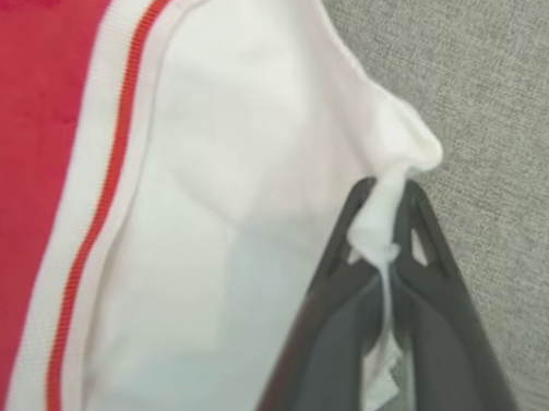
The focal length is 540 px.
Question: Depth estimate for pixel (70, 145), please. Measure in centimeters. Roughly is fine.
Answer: 15 cm

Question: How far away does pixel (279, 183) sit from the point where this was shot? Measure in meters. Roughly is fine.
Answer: 0.14 m

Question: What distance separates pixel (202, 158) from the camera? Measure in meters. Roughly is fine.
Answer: 0.15 m

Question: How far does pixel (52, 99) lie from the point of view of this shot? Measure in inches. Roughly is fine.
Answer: 6 in

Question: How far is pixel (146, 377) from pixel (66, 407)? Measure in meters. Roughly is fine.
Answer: 0.02 m

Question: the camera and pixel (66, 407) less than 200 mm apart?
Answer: yes

